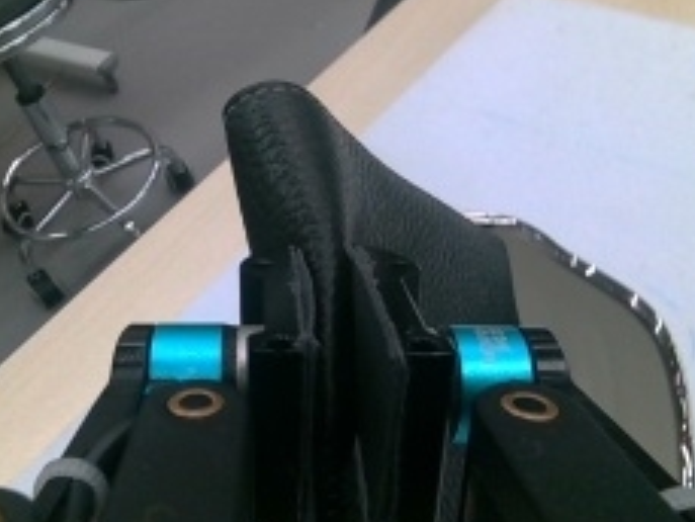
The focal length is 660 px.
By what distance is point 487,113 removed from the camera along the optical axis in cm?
39.5

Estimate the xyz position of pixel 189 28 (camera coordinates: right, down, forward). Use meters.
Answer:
(-0.397, -0.580, 1.642)

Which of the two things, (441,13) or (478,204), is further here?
(441,13)

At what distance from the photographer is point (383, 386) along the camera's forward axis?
8.7 centimetres

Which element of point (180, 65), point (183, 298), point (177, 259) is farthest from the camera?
point (180, 65)

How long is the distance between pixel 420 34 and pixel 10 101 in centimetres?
140.8

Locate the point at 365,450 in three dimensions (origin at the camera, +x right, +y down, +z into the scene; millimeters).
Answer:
(2, 27, 95)

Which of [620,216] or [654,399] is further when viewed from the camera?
[620,216]

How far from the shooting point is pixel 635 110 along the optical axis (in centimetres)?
38.4

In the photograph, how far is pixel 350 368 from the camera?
100 millimetres

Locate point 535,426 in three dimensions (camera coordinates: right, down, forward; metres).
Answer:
(0.020, 0.018, 0.073)

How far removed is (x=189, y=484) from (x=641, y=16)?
0.456 meters

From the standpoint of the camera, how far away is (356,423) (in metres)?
0.098

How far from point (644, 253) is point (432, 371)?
0.885 feet

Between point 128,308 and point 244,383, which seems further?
point 128,308

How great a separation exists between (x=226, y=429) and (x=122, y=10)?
1.904m

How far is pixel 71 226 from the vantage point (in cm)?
121.4

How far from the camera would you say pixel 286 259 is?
11.3cm

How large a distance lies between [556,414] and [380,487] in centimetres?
2.8

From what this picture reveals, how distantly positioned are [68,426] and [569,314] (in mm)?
224

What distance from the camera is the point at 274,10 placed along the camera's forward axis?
1645mm

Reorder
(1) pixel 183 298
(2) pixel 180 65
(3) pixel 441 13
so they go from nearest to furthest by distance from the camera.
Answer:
(1) pixel 183 298, (3) pixel 441 13, (2) pixel 180 65

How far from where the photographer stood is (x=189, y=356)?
0.087 m
